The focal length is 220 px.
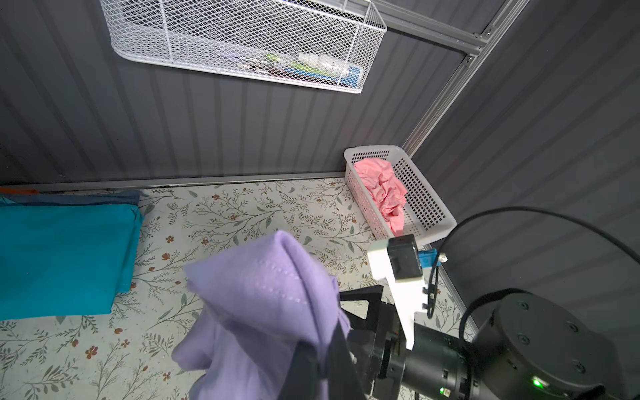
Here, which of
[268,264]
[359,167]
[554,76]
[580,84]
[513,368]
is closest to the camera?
[268,264]

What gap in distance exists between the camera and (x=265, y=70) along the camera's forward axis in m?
0.367

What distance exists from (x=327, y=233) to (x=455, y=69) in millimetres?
576

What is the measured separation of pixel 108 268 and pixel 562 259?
91.6 cm

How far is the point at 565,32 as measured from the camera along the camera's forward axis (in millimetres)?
466

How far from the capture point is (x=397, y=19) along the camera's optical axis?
467 millimetres

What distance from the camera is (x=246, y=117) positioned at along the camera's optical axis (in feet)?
1.829

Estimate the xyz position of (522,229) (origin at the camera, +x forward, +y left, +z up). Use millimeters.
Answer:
(556, -501, -69)

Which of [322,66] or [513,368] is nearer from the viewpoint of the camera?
[513,368]

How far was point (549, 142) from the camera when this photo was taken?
500 mm

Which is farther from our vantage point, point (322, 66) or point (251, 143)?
point (251, 143)

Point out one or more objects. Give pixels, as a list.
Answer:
- orange shirt (17,189)

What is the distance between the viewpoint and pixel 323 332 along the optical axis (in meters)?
0.076

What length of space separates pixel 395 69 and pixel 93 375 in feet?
2.760

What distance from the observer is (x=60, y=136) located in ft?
1.502

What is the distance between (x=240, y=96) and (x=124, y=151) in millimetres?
300

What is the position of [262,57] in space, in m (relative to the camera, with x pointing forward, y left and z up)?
(0.369, 0.095, 0.219)

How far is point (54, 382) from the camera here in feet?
1.144
